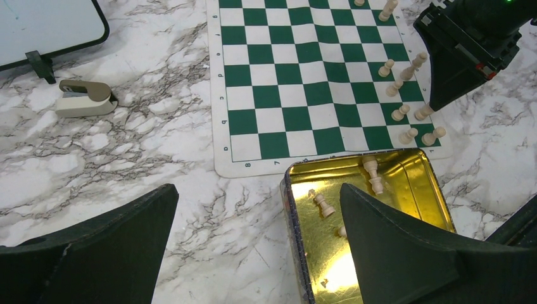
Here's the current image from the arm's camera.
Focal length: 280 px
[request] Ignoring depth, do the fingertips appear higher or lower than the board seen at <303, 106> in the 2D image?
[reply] Lower.
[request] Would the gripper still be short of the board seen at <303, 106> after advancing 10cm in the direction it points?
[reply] Yes.
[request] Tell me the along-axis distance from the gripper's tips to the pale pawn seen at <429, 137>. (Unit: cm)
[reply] Approx. 18.0cm.
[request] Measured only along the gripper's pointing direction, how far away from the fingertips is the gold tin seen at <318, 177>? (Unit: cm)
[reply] Approx. 11.9cm.
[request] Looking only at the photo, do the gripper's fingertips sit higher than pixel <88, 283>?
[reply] Yes.
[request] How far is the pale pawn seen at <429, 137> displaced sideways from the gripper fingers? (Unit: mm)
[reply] 229mm right.
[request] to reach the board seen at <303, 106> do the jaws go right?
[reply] Yes.
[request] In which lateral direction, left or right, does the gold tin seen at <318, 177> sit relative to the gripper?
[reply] Right.
